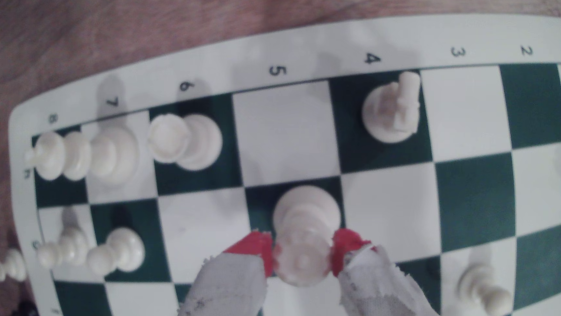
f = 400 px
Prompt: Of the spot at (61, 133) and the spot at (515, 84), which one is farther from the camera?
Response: The spot at (61, 133)

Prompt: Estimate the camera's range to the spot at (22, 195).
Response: Roughly 0.168 m

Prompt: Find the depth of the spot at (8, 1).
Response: Roughly 0.172 m

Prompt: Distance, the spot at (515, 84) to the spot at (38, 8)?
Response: Roughly 0.246 m

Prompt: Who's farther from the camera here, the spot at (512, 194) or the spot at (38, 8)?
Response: The spot at (38, 8)

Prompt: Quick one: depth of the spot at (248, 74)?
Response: Roughly 0.155 m

